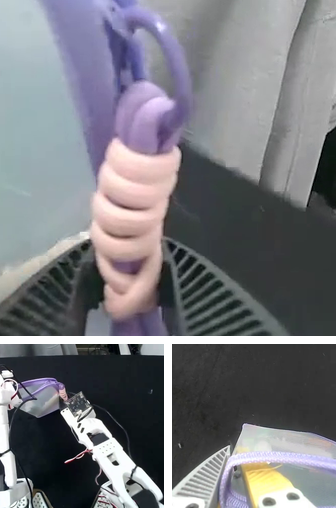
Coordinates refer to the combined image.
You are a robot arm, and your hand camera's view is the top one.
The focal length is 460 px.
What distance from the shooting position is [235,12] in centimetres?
48.6

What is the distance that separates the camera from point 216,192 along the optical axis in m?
0.377

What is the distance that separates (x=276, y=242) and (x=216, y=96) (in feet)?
0.754

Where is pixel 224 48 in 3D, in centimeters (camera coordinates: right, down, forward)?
(6.2, -13.1, 50.5)

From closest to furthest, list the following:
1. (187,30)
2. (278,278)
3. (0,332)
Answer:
(0,332) < (278,278) < (187,30)

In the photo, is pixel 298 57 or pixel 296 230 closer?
pixel 296 230

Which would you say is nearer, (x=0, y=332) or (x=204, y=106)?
(x=0, y=332)

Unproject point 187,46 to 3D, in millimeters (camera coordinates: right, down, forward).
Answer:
(22, -133, 508)

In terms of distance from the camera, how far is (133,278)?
0.117 m

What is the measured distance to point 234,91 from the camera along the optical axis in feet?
1.724

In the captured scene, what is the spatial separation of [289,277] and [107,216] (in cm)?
24.8

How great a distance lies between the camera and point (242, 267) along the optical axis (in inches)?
12.73

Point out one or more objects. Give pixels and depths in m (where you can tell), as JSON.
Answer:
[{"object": "grey curtain", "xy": [262, 54], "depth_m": 0.498}, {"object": "coil", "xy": [133, 207]}]

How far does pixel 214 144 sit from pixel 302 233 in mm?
219

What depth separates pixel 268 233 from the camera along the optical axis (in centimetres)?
35.6

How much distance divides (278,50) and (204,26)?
0.271 feet

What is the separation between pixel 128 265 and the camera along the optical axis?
0.382ft

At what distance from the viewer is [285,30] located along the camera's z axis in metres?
0.483
